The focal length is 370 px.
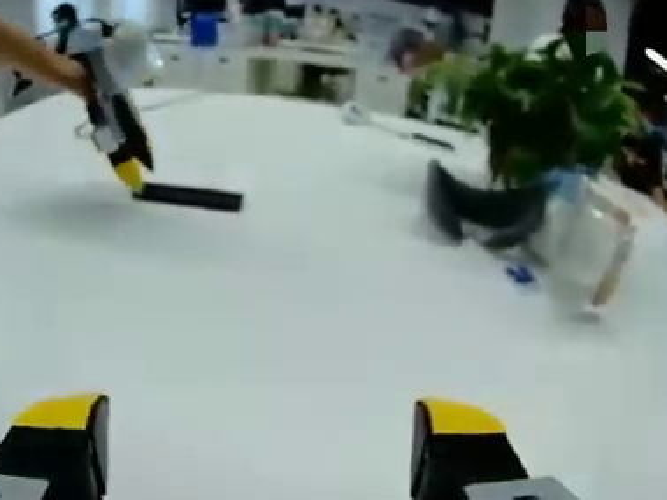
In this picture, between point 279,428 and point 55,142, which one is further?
point 55,142

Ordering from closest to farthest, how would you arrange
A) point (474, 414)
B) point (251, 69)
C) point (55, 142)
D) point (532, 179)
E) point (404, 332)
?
point (474, 414) < point (404, 332) < point (532, 179) < point (55, 142) < point (251, 69)

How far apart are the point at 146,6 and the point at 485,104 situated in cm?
448.8

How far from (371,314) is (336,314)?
0.112 feet

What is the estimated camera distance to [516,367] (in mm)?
313

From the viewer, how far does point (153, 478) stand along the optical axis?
176 millimetres

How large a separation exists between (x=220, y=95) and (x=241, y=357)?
936 millimetres

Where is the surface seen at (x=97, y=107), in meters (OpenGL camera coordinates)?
(-0.260, 0.160, -0.333)

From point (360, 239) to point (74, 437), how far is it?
396 mm

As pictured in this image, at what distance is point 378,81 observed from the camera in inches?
92.22

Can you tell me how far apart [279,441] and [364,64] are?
2.535 metres

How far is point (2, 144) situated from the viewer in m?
0.522

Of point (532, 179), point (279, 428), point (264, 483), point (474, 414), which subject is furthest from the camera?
point (532, 179)

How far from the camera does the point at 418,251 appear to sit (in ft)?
1.481

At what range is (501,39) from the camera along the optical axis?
8.540ft

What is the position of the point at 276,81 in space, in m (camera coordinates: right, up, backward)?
(-0.447, 1.440, -2.924)

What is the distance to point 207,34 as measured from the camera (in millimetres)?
2584

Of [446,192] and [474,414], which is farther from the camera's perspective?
[446,192]

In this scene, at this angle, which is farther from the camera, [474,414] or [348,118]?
[348,118]

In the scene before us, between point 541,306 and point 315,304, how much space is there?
0.279m

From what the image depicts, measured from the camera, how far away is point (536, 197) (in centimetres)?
44.7

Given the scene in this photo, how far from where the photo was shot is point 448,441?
0.089 m

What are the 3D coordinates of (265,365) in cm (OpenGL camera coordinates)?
(-4.9, -8.9, -27.2)
